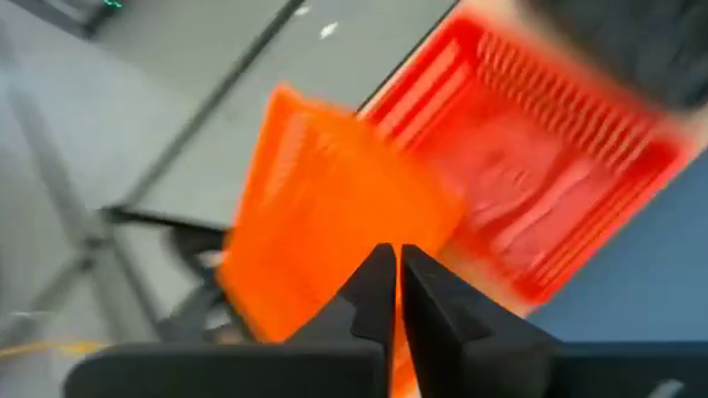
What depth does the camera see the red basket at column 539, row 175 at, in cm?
27.1 cm
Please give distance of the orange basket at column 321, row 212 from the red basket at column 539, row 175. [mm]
153 mm
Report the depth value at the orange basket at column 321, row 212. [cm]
25.4 cm
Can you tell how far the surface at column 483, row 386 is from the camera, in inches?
1.9 in
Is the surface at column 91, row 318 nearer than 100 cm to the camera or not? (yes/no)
No
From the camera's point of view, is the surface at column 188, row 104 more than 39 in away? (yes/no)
Yes
